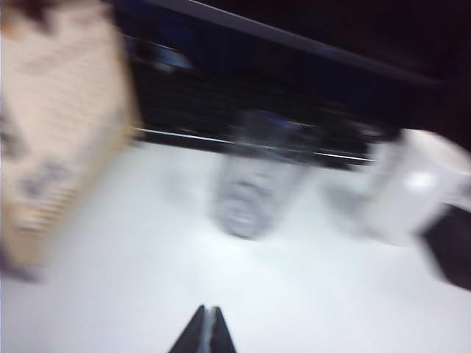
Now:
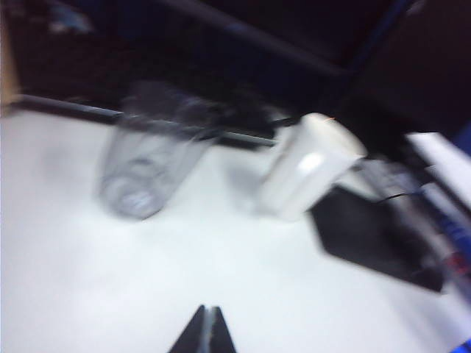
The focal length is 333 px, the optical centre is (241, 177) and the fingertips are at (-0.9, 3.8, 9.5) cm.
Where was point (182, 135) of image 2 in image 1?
[282, 159]
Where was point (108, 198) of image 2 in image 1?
[221, 217]
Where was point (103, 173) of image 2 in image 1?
[217, 195]
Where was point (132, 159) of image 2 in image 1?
[241, 182]
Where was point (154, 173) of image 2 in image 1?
[260, 194]
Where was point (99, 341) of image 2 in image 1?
out of view
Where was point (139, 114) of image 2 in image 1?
[247, 142]
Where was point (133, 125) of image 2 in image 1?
[241, 152]
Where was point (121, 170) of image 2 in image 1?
[231, 192]
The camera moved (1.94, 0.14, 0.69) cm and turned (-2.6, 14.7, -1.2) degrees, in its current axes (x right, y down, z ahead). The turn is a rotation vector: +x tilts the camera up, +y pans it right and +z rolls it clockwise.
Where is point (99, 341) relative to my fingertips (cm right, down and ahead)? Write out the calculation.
In image 1: out of view, so can't triangulate
Depth ≈ 21.4 cm
Right of the camera = (x − centre x) × depth / focal length = (99 − 241) × 21.4 / 333 = -9.1 cm
Down from the camera = (y − centre y) × depth / focal length = (341 − 177) × 21.4 / 333 = 10.5 cm
Offset = (right, down, depth) − fingertips = (-9.1, 10.5, 21.4) − (-0.9, 3.8, 9.5) = (-8.2, 6.7, 11.9) cm
Between the fingers? no
